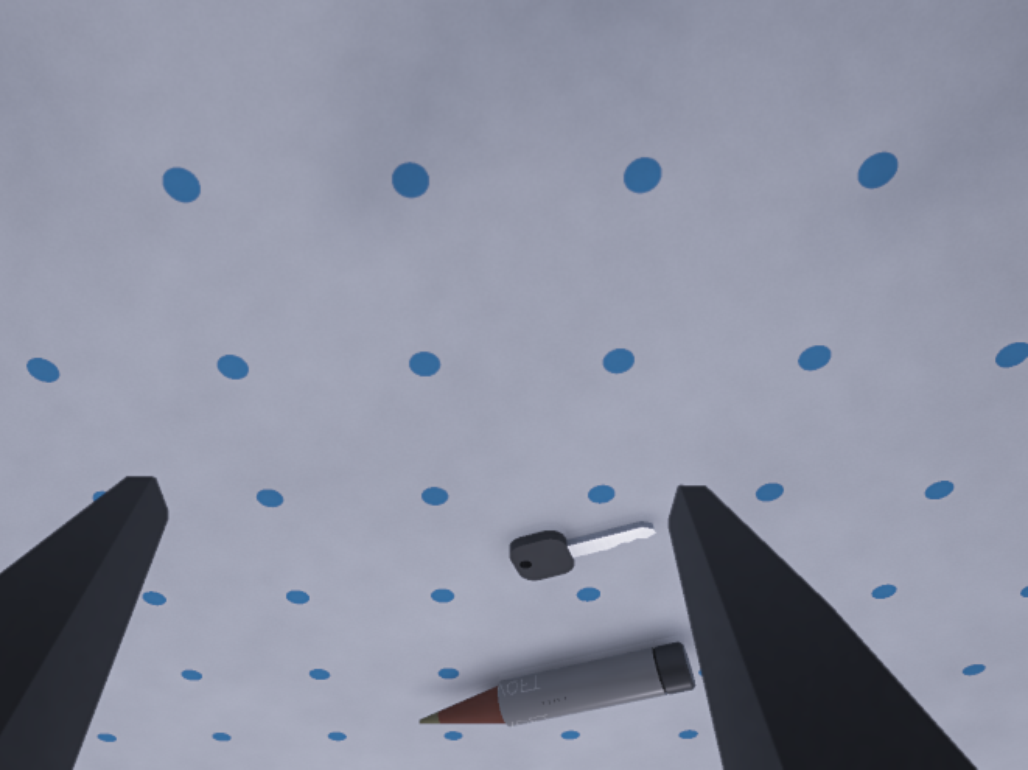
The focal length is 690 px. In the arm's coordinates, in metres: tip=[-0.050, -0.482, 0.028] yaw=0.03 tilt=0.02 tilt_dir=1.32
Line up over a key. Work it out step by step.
Key: at (560, 551)
Spot straight below the gripper: (429, 356)
Offset right in the image ≈ 0.039 m
Offset up in the image ≈ -0.072 m
Image right, in the arm's axes = (cos(yaw), sin(yaw)) = (cos(0.03), sin(0.03)) = (1.000, 0.030)
Image up, in the arm's axes = (-sin(yaw), cos(yaw)) = (-0.030, 1.000)
Move = offset right × image right + offset up × image up = 0.039 × (1.000, 0.030) + (-0.072) × (-0.030, 1.000) = (0.041, -0.071) m
New position = tip + move = (-0.050, -0.482) + (0.041, -0.071) = (-0.009, -0.553) m
Distance to move = √(0.041² + (-0.071)²) = 0.082 m
Lined up to begin with (within 0.02 m)? 0.082 ≥ 0.02, so no
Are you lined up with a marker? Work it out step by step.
Marker: at (576, 689)
Spot straight below the gripper: (429, 356)
Offset right in the image ≈ 0.049 m
Offset up in the image ≈ -0.139 m
Image right, in the arm's axes = (cos(yaw), sin(yaw)) = (cos(0.03), sin(0.03)) = (1.000, 0.030)
Image up, in the arm's axes = (-sin(yaw), cos(yaw)) = (-0.030, 1.000)
Move = offset right × image right + offset up × image up = 0.049 × (1.000, 0.030) + (-0.139) × (-0.030, 1.000) = (0.053, -0.138) m
New position = tip + move = (-0.050, -0.482) + (0.053, -0.138) = (0.003, -0.620) m
Distance to move = √(0.053² + (-0.138)²) = 0.148 m
Lined up (within 0.02 m)? 0.148 ≥ 0.02, so no
